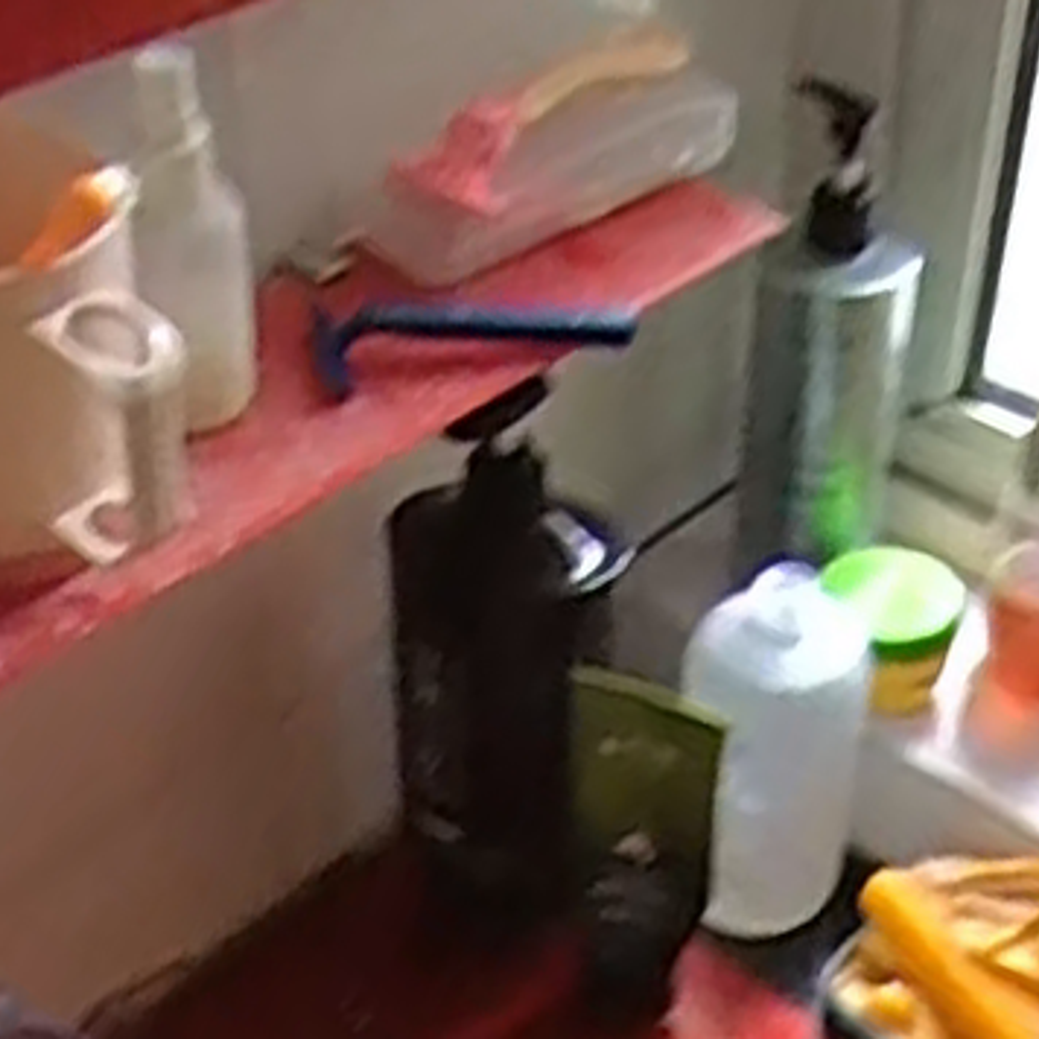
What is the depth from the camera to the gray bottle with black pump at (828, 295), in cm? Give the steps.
Edge pixels: (832, 79), (752, 577)
True size across the view ≈ 21.2 cm
Size in the image = √((832 − 752)² + (577 − 79)²) = 504 px
Focal length ≈ 1860 px
Distance = focal length × true size ÷ size in the image = 1860 × 21.2 ÷ 504 = 78.2 cm
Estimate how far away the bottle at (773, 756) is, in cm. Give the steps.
Edge pixels: (782, 562), (751, 940)
True size across the view ≈ 15.0 cm
Size in the image = √((782 − 751)² + (940 − 562)²) = 379 px
Distance = focal length × true size ÷ size in the image = 1860 × 15.0 ÷ 379 = 73.6 cm
